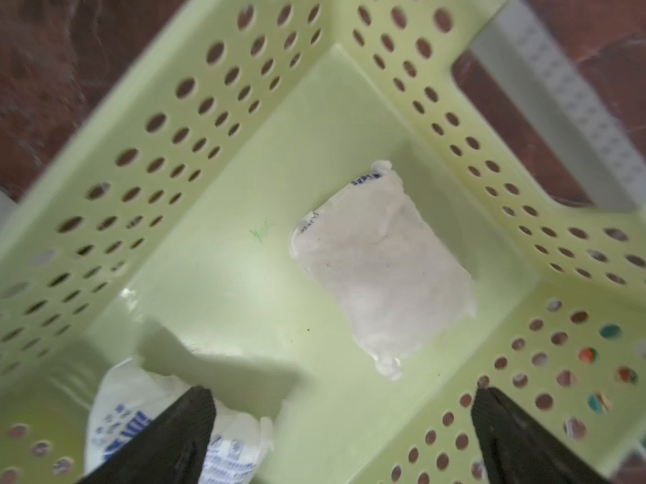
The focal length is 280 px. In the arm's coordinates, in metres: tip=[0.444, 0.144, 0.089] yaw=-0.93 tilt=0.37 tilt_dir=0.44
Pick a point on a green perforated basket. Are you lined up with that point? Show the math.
Green perforated basket: at (276, 91)
Where the gripper would land: (334, 313)
Offset right in the picture ≈ -0.031 m
Offset up in the picture ≈ 0.117 m
Picture right, in the arm's axes = (cos(yaw), sin(yaw)) = (cos(-0.93), sin(-0.93)) = (0.598, -0.802)
Picture up, in the arm's axes = (-sin(yaw), cos(yaw)) = (0.802, 0.598)
Move = offset right × picture right + offset up × picture up = -0.031 × (0.598, -0.802) + 0.117 × (0.802, 0.598) = (0.075, 0.095) m
Target = tip + move = (0.444, 0.144) + (0.075, 0.095) = (0.519, 0.239) m
Distance to move = √(0.075² + 0.095²) = 0.121 m
Lined up (within 0.02 m)? 0.121 ≥ 0.02, so no
